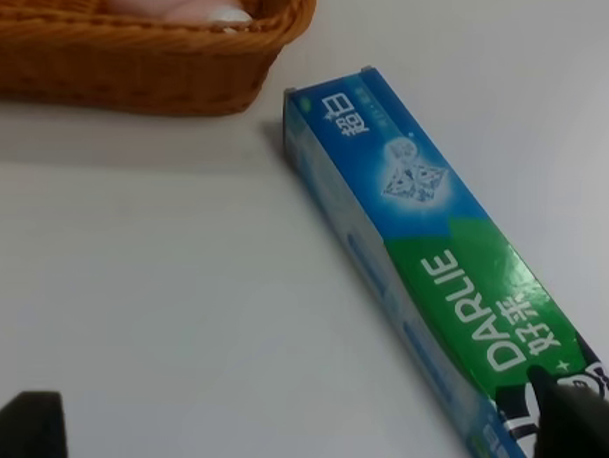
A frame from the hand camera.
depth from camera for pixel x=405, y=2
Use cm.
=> 58.8 centimetres.
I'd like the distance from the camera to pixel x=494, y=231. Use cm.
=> 41.8 centimetres.
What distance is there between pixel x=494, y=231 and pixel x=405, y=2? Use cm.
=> 23.2 centimetres.
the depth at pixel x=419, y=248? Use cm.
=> 41.1 centimetres.
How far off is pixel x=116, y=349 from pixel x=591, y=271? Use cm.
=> 25.1 centimetres.
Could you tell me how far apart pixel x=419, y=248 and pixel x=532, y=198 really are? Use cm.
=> 11.0 centimetres.
